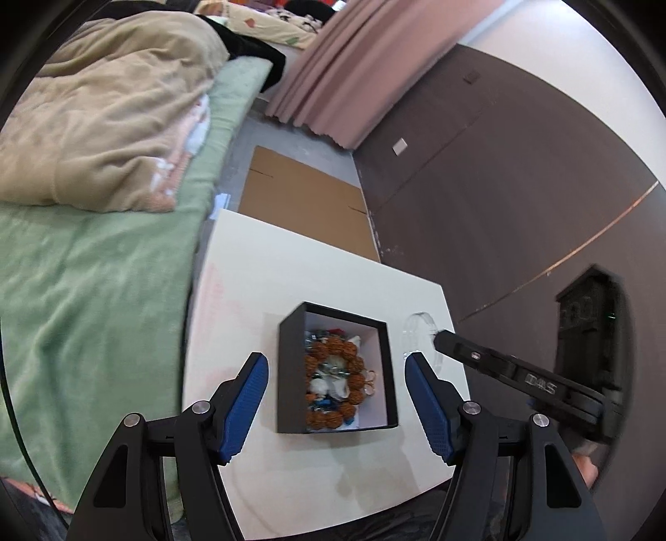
- Find a dark wall and give the pixel.
- (500,208)
- Point (522,256) or point (285,205), which one's closer?
- Depth-wise, of point (285,205) and point (522,256), the nearer is point (522,256).
- At which pixel can you see the black open box, and how far away, in inches?
- (291,375), 8.4 in
